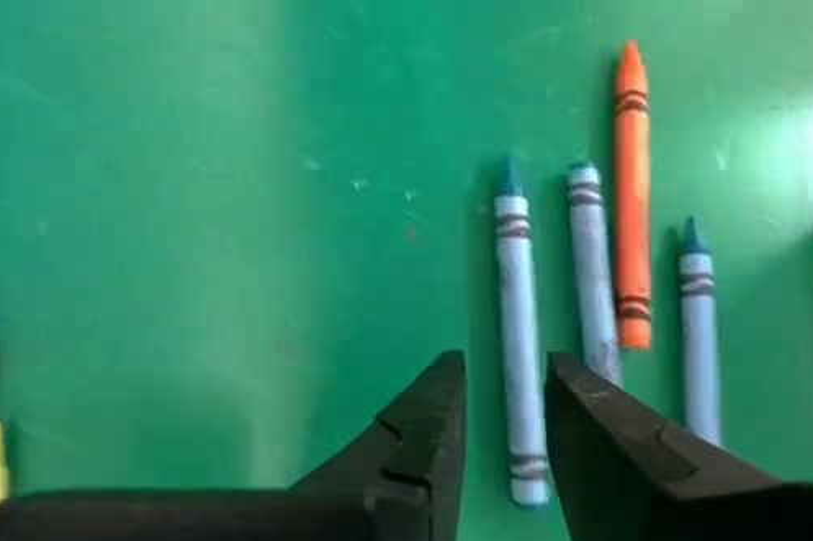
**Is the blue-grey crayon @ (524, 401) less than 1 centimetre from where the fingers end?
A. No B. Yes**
A

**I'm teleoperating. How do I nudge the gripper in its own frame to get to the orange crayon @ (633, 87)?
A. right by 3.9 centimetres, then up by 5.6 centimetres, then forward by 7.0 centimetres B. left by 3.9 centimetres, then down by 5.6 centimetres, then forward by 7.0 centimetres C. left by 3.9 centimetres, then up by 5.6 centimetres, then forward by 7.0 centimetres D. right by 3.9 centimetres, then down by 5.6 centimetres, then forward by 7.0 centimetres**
A

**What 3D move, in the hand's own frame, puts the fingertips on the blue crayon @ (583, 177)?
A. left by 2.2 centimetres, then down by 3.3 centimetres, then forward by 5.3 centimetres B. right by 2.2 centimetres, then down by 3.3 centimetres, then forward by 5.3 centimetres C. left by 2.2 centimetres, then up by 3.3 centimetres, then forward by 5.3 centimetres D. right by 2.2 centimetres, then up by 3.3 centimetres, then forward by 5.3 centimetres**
D

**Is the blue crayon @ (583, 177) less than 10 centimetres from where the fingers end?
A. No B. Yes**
B

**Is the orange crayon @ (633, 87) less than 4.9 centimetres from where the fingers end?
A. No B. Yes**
A

